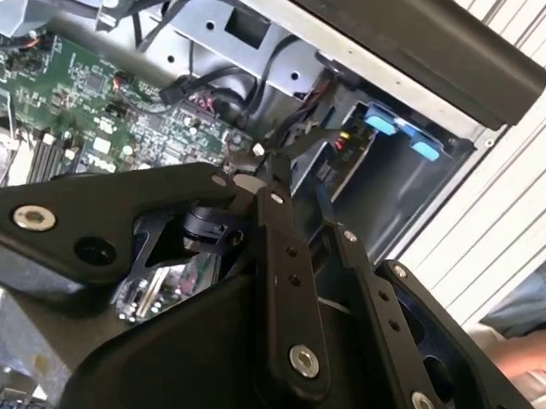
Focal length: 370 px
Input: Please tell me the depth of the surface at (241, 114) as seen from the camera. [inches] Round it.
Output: approx. 13 inches
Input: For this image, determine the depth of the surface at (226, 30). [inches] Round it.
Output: approx. 9 inches
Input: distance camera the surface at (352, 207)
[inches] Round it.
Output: approx. 12 inches
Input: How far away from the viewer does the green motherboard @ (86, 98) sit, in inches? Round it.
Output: approx. 13 inches
